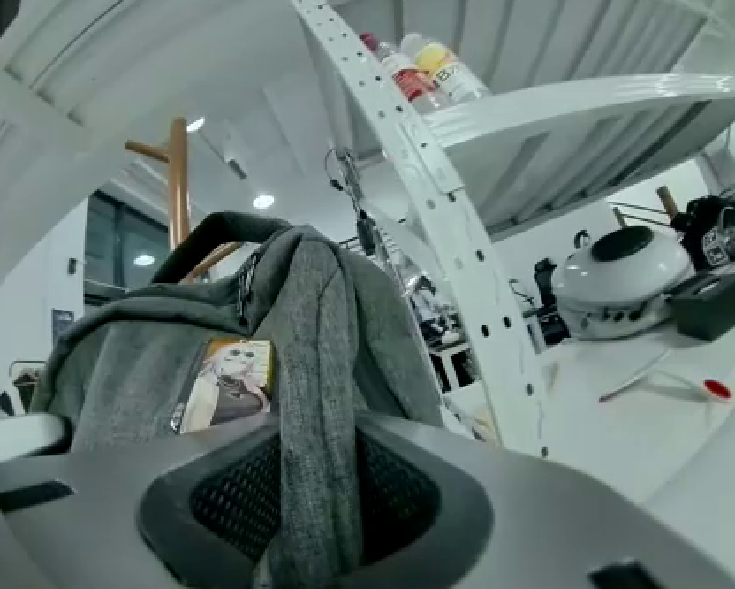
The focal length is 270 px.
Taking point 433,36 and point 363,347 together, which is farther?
point 433,36

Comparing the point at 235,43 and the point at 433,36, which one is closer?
the point at 433,36

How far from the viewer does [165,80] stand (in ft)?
3.079

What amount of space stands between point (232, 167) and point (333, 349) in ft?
16.158

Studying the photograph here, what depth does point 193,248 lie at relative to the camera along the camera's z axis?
0.585ft

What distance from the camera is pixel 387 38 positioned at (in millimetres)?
474

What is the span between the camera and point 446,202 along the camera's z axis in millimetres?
233

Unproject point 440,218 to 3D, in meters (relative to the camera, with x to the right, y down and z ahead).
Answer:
(0.066, -0.066, 0.231)

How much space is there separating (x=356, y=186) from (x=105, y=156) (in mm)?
1630

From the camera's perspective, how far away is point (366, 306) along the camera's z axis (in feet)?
0.397

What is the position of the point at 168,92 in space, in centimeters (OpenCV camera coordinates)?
(-108.4, -114.2, 100.8)

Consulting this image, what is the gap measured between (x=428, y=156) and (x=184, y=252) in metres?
0.235

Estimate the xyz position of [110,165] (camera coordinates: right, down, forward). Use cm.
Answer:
(-158.4, -80.3, 109.3)

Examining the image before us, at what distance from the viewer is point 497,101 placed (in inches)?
10.00

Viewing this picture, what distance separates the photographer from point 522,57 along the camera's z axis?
626 millimetres

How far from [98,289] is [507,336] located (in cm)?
434.4

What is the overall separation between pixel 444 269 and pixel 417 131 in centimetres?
14.4

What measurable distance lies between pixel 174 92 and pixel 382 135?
5.409 ft

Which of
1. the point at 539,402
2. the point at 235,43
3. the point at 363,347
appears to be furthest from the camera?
the point at 235,43

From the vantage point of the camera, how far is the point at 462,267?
0.738ft

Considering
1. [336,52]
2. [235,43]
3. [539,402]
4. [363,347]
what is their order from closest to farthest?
[363,347]
[539,402]
[336,52]
[235,43]

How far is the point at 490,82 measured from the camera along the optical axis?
70.6 cm

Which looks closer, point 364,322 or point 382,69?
point 364,322
